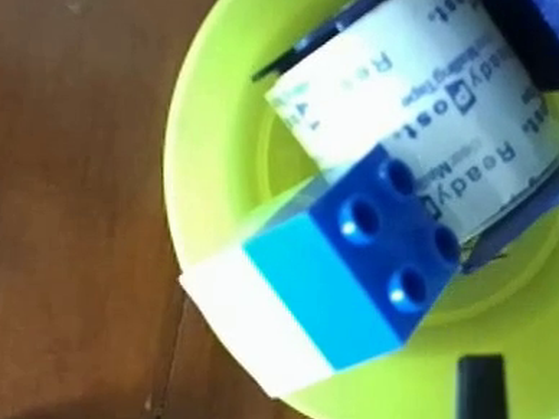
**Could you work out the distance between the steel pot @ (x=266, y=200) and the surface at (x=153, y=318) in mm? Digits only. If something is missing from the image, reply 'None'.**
None

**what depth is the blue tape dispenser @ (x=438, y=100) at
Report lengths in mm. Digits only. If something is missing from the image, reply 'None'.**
217

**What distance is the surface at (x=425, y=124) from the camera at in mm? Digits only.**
217

